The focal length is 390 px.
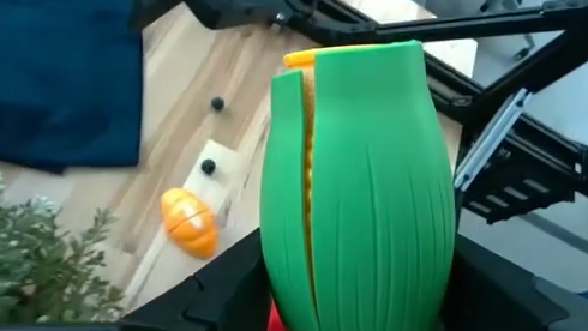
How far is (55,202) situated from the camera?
38.6cm

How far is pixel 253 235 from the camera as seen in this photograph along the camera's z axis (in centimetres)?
9.8

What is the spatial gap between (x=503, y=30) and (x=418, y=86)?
46.8cm

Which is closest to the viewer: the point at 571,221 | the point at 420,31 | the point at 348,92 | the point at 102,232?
the point at 348,92

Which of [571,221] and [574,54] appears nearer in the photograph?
[574,54]

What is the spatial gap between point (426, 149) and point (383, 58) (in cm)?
2.0

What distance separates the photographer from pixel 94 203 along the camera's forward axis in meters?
0.396

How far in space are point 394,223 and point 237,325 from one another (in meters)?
0.036

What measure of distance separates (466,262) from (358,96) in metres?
0.043

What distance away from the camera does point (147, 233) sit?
15.73 inches

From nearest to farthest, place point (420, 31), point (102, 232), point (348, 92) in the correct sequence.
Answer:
point (348, 92) → point (102, 232) → point (420, 31)

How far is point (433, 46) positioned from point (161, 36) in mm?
425

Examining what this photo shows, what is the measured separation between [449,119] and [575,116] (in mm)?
2000

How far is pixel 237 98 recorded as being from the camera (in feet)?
1.608

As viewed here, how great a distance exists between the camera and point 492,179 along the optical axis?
2.161 ft

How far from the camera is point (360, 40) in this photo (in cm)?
52.1

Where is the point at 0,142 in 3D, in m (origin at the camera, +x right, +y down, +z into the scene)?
(-0.270, -0.021, 0.378)

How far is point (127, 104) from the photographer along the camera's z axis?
17.10 inches

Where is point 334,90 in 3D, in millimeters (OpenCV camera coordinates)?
(8, -14, 75)

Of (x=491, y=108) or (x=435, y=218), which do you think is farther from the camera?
(x=491, y=108)

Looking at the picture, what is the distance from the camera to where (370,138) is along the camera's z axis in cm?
7.5

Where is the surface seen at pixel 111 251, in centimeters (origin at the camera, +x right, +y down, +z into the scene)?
(-17.5, 8.3, 38.3)

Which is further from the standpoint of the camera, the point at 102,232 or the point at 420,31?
the point at 420,31
